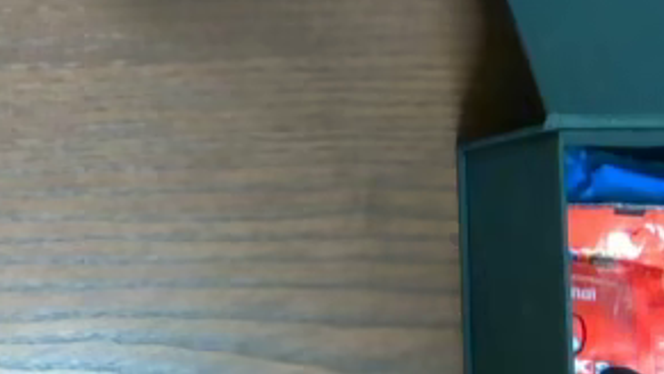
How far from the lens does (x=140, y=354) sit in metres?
0.31

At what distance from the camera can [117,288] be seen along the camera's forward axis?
30.9cm

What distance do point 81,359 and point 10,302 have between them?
0.04 m

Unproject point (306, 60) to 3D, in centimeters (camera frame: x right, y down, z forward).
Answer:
(-1.2, -5.7, 33.2)

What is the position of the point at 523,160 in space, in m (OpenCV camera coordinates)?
(0.072, -0.010, 0.294)

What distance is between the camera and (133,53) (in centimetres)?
31.4

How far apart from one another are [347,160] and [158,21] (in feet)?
0.34

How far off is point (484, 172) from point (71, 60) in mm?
183

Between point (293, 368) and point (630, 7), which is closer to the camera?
point (630, 7)

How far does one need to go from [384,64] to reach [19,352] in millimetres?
202

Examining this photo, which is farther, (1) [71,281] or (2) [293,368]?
(2) [293,368]

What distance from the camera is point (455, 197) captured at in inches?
13.60

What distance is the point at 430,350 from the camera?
1.118ft

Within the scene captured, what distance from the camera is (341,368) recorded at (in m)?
0.33

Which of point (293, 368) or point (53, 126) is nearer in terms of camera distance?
point (53, 126)

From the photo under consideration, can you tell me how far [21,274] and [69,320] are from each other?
0.091 feet

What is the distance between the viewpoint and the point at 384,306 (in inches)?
13.24

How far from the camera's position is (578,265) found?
1.067 ft

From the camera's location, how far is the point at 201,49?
0.32 metres

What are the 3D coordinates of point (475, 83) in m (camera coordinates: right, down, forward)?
(0.064, -0.048, 0.350)

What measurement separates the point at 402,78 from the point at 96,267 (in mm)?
160
